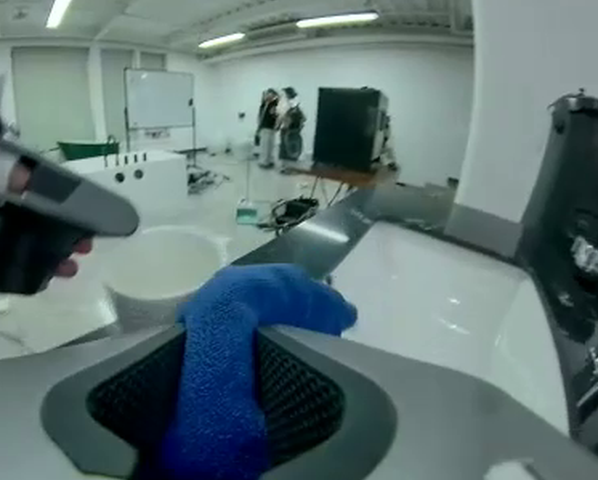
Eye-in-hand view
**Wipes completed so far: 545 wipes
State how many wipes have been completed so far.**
So far, 545 wipes have been completed.

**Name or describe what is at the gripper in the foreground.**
Something blue, soft and textured

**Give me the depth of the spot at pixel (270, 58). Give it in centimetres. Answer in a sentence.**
The spot at pixel (270, 58) is at a depth of 428.6 cm.

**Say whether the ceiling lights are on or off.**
They are on.

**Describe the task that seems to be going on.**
Someone seems to be wiping or cleaning near a glossy white surface.

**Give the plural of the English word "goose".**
The plural of "goose" is "geese".

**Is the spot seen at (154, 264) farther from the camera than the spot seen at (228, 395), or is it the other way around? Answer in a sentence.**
Comparing how far the spot seen at (154, 264) and the spot seen at (228, 395) are from the camera, the farther is the spot seen at (154, 264).

